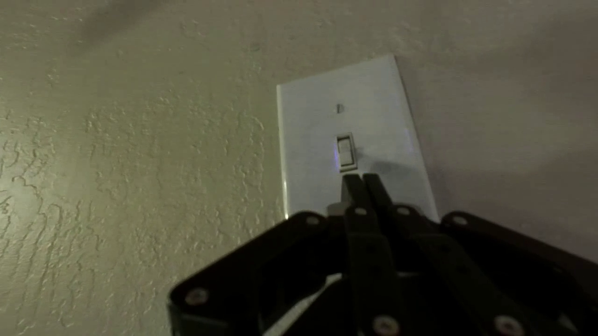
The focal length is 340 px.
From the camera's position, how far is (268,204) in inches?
8.10

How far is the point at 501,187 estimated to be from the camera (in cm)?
17.0

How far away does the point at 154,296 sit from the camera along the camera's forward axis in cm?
20.3

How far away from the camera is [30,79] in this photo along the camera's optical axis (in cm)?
34.5

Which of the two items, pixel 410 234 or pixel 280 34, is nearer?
pixel 410 234

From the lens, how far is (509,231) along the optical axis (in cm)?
11.4

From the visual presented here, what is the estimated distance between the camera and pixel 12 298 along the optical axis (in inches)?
9.28

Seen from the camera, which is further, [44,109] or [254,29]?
[44,109]

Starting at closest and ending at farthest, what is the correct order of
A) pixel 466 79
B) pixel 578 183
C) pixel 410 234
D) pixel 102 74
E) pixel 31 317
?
pixel 410 234 → pixel 578 183 → pixel 466 79 → pixel 31 317 → pixel 102 74

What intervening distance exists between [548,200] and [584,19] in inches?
4.42

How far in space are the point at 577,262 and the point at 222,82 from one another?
0.23 meters

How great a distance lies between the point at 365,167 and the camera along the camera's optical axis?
196 millimetres

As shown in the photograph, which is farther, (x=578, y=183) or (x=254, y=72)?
(x=254, y=72)

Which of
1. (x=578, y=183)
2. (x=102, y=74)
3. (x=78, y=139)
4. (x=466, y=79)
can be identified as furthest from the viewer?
(x=102, y=74)

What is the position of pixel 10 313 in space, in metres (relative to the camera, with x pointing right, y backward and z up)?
(-0.195, -0.231, -0.097)

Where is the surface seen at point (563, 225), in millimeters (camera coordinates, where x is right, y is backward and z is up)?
(119, -156, -26)

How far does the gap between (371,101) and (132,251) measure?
7.07 inches

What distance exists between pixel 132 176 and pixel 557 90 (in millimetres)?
270

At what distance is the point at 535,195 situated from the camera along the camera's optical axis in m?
0.16

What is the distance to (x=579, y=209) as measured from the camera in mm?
156

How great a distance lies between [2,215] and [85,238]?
0.10 m

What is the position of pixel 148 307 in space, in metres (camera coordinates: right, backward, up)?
(-0.090, -0.202, -0.082)

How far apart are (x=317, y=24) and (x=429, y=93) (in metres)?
0.10
